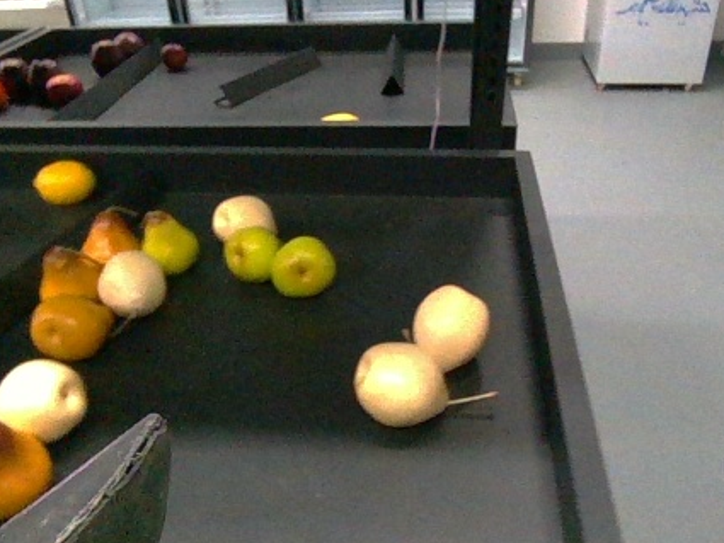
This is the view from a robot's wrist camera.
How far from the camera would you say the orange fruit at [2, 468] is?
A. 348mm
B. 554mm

B

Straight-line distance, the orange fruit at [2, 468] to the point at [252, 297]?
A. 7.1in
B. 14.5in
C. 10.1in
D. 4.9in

B

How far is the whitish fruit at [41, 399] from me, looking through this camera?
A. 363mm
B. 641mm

B

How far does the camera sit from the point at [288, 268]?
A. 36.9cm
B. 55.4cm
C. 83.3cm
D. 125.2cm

C

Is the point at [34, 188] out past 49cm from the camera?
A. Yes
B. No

A

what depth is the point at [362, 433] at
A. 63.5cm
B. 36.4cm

A

